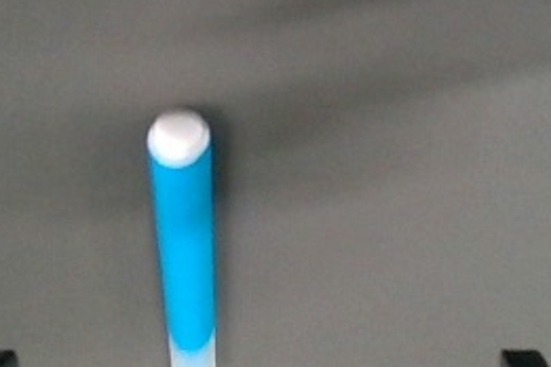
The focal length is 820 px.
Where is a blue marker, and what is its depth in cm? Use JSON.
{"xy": [180, 136], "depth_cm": 20.1}
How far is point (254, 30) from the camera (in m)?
0.190
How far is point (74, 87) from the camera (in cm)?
19.9
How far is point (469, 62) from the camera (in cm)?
20.0
